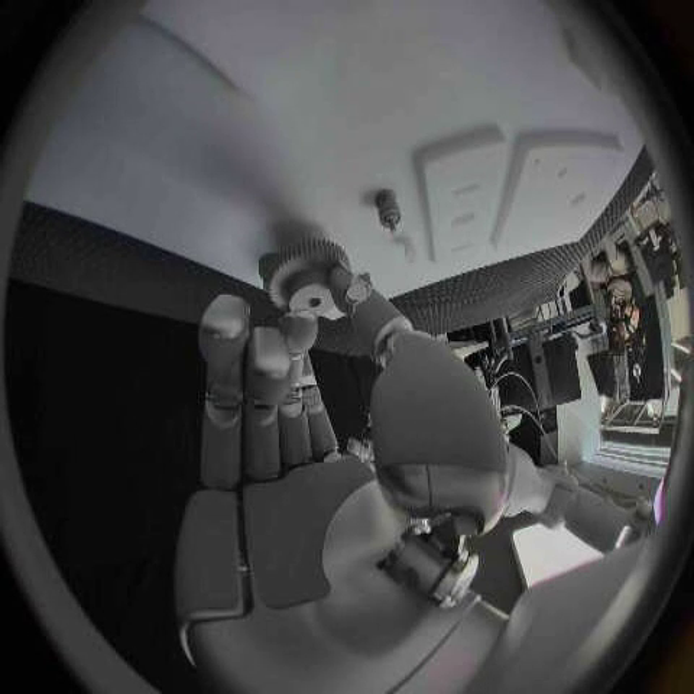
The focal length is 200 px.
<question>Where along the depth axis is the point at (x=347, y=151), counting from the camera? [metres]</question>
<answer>Measured from the camera, the point at (x=347, y=151) is 0.077m away.</answer>
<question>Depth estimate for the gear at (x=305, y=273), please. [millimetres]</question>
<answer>The camera is separated from the gear at (x=305, y=273) by 120mm.</answer>
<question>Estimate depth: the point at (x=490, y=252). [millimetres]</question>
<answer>The point at (x=490, y=252) sits 164mm from the camera.</answer>
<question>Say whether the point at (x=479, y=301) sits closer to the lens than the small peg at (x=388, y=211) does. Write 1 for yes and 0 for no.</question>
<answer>0</answer>
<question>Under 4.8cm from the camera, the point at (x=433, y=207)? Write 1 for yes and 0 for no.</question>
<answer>0</answer>
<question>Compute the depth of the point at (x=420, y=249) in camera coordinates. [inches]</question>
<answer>From the lens, the point at (x=420, y=249) is about 6.3in away.</answer>
